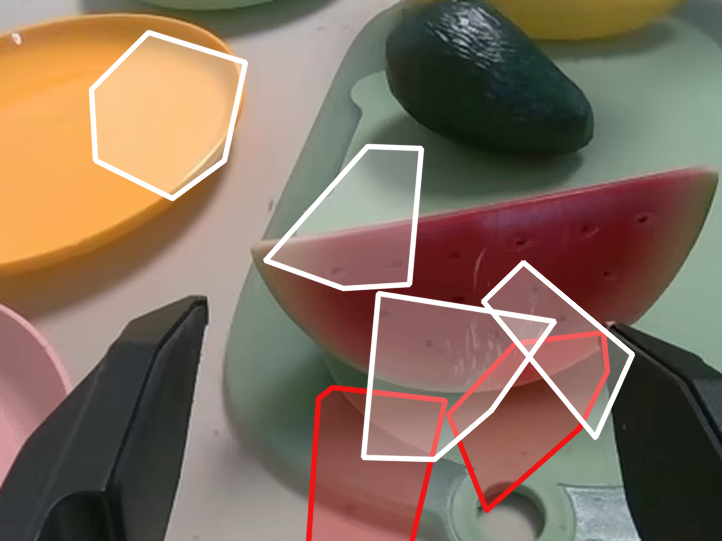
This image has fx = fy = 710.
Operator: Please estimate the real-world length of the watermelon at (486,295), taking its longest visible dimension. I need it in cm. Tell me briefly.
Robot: Somewhere around 9.9 cm.
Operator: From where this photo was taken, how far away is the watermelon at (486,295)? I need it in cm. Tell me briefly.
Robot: Roughly 18.1 cm.
